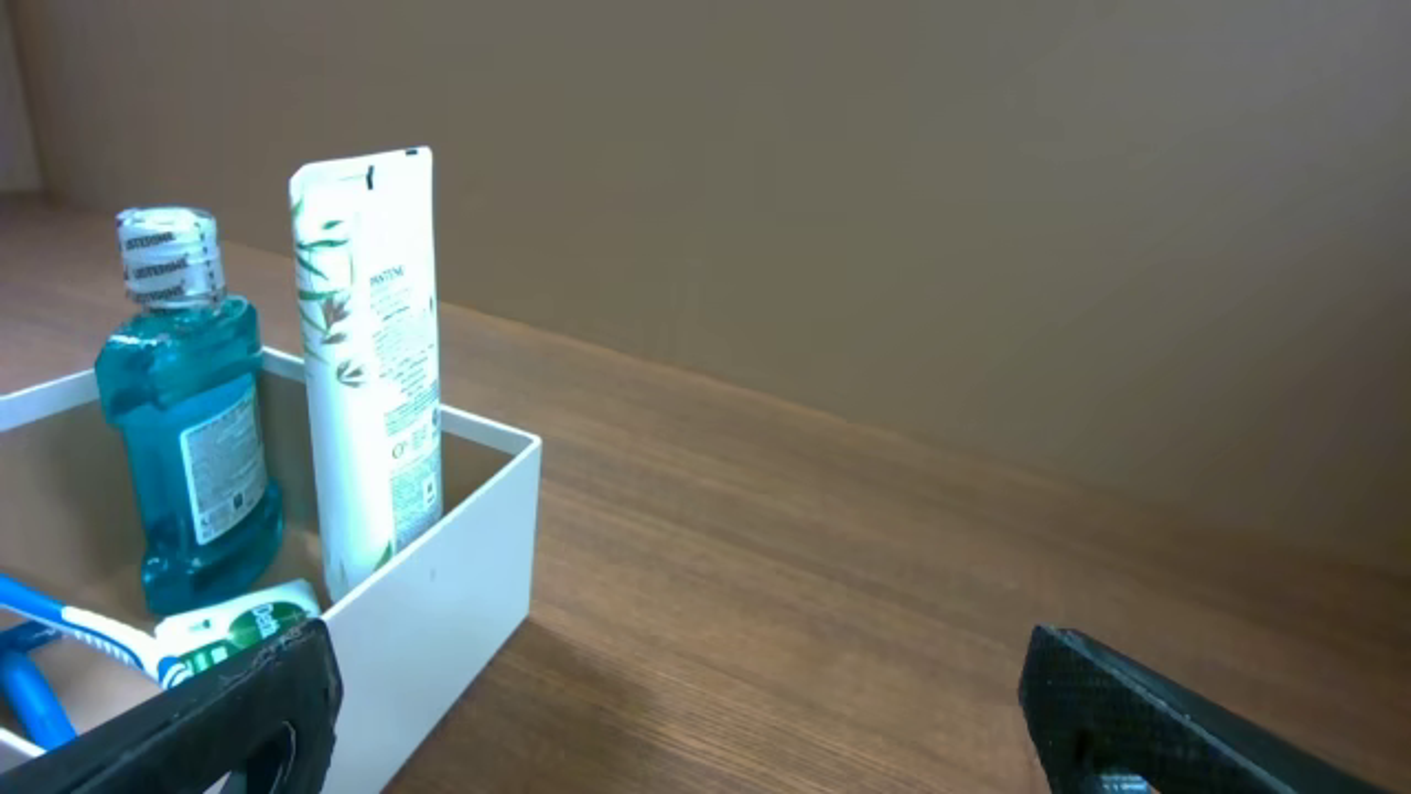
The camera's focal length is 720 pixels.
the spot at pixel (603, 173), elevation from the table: 0.16 m
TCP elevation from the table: 0.19 m
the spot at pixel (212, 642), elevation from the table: 0.03 m
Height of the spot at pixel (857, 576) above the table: 0.00 m
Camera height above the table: 0.26 m
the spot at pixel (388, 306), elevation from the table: 0.16 m
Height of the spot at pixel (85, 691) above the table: 0.00 m
